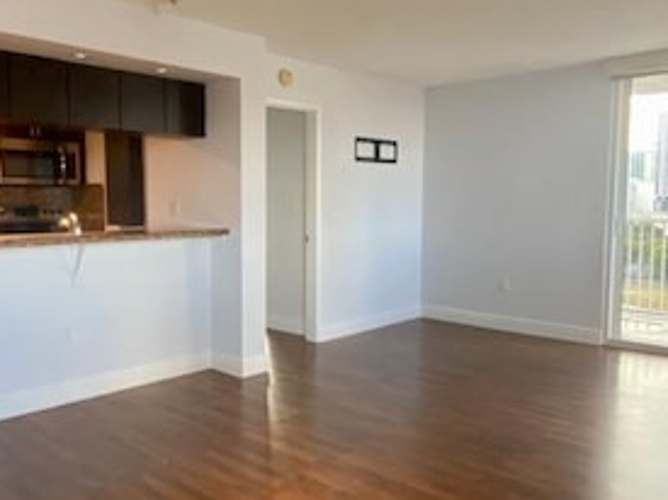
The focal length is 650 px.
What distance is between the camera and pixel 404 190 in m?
6.76

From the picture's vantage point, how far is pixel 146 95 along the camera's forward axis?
14.4ft

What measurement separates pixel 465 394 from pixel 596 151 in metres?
2.70

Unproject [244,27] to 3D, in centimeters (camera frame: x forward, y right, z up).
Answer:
(436, -62, 151)

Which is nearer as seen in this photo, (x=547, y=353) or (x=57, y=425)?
(x=57, y=425)

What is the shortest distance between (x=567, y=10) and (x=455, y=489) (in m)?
2.94

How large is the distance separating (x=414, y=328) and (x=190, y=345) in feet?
8.23

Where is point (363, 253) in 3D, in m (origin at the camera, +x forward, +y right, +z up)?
(6.31, 0.26, -0.03)

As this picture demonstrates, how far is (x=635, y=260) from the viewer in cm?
577

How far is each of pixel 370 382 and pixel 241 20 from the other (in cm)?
261

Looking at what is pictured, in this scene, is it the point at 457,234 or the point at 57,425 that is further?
the point at 457,234

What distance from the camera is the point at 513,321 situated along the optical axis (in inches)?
251

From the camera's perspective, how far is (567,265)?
5999mm

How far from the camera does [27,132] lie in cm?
574

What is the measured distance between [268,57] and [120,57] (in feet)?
4.62

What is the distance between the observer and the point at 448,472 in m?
3.13

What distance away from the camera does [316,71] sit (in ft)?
18.4

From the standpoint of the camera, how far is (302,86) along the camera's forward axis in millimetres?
5488

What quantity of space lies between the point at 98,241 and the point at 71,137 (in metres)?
2.43

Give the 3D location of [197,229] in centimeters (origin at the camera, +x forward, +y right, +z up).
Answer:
(474, -102, 16)

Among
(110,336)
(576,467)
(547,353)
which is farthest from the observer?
(547,353)

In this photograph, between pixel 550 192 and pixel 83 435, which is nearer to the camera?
pixel 83 435

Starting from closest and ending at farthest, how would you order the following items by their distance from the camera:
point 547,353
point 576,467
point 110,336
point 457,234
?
point 576,467, point 110,336, point 547,353, point 457,234
